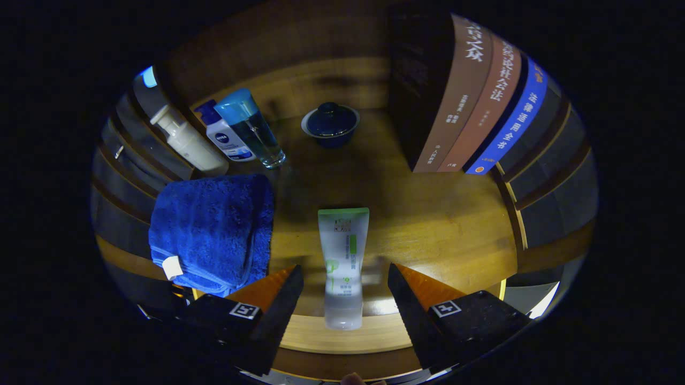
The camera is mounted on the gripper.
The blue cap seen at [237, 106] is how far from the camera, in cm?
Somewhere near 11.6 cm.
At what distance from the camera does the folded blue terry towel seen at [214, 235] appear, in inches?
Roughly 5.1 in.
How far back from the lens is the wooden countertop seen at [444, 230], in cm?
I'd estimate 17.7 cm.
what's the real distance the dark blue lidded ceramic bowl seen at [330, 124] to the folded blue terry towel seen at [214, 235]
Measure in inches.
My estimate is 7.5 in.
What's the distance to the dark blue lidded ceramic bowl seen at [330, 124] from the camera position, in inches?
About 7.7 in from the camera.
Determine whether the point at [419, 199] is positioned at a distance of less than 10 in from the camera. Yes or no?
Yes.
